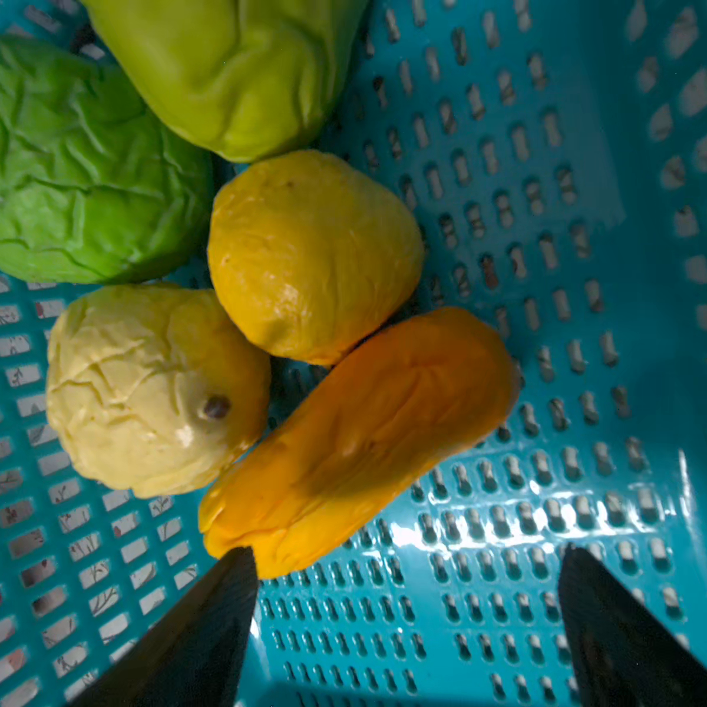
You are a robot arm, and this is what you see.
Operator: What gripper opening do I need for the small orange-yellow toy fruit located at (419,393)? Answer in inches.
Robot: 1.4in
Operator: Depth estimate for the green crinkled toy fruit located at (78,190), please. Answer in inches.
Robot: 4.1in
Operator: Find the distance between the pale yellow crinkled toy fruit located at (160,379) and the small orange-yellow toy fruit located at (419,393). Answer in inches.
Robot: 2.5in
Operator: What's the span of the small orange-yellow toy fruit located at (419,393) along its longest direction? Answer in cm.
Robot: 10.7cm
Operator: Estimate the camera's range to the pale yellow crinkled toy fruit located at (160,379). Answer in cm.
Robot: 9.7cm
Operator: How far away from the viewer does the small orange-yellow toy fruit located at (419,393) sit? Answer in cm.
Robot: 9.7cm
